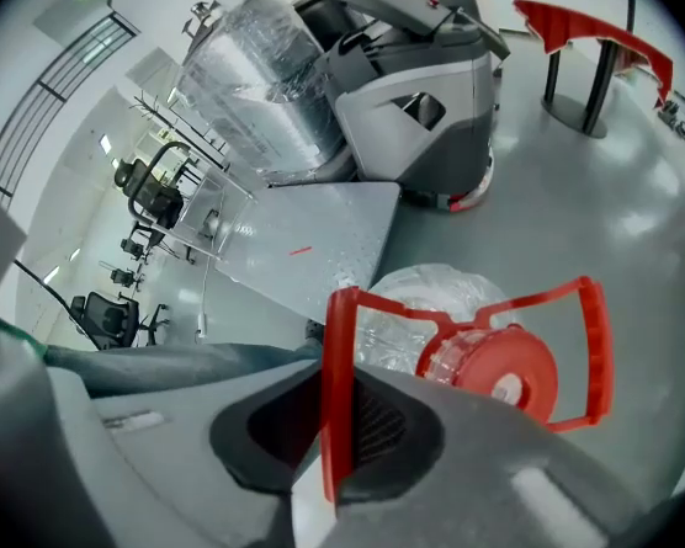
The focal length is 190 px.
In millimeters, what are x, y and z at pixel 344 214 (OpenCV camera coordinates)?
(9, -257, 790)

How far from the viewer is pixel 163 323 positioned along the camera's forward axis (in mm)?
1578

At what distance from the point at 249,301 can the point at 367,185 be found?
99.0cm

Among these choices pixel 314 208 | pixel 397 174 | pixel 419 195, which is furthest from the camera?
pixel 314 208

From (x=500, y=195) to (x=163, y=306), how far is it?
3.299 metres

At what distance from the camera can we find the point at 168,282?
1.993 m

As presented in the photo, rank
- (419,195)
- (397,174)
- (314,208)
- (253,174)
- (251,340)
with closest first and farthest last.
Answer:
1. (397,174)
2. (419,195)
3. (314,208)
4. (251,340)
5. (253,174)

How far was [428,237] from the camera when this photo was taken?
0.800m

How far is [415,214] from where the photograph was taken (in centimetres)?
85.6

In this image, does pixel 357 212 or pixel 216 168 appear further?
pixel 216 168

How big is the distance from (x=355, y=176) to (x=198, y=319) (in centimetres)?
160.0

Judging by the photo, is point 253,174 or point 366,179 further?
point 253,174

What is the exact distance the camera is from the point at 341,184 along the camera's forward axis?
860mm

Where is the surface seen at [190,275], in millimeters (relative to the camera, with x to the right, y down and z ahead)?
(-1644, 24, 1675)

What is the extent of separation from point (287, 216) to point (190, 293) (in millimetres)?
1465

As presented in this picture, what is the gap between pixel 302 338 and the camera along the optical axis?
0.908 metres

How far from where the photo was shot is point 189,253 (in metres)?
1.664

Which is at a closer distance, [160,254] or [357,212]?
[357,212]

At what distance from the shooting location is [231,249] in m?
1.084

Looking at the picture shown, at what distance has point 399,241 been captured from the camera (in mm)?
848

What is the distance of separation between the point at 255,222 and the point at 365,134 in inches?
31.89

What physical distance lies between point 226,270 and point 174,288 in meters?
1.563

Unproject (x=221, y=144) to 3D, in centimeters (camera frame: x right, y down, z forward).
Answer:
(-239.4, -257.3, 282.8)
